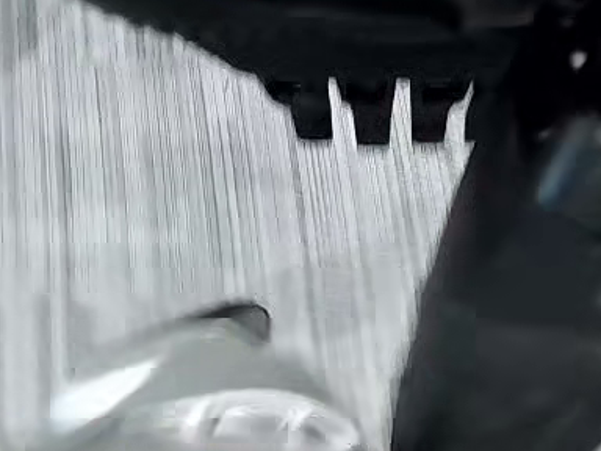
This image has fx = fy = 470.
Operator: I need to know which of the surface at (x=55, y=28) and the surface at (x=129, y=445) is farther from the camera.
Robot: Probably the surface at (x=55, y=28).
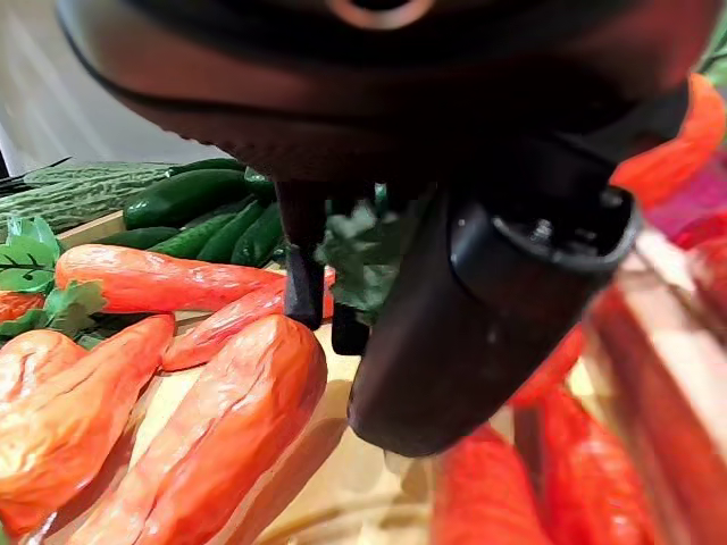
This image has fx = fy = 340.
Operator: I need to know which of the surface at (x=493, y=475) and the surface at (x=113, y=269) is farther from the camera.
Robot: Probably the surface at (x=113, y=269).
